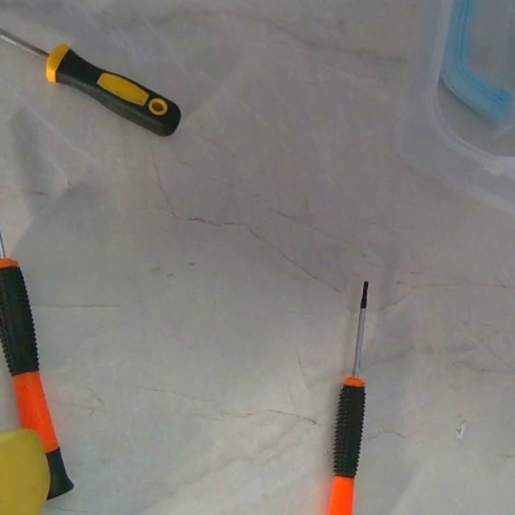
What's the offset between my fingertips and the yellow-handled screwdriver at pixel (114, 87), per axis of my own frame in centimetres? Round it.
Left by 9 centimetres, up by 4 centimetres, forward by 18 centimetres.
